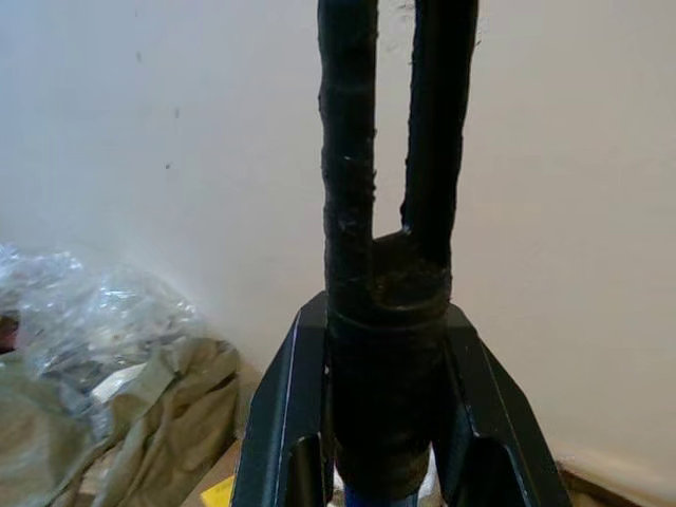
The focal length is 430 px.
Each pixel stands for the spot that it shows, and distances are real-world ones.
Next, the distance between the spot at pixel (161,314) and the spot at pixel (186,326). Roughly is fine.

Straight line: 2 in.

Tell me if the spot at pixel (546,453) is farther away than the spot at pixel (161,314). Answer yes or no.

No.

Depth estimate for the spot at pixel (186,326), please. Roughly is fine.

It's about 34 in away.

Depth estimate for the spot at pixel (174,116), please. Roughly is fine.

Roughly 29 in.

Tell me the distance between the spot at pixel (74,363) and the spot at pixel (356,338). Roughly is fine.

35 in

Please report the distance between the lens and the spot at pixel (356,338). Roughly is fine.

Approximately 3 in.

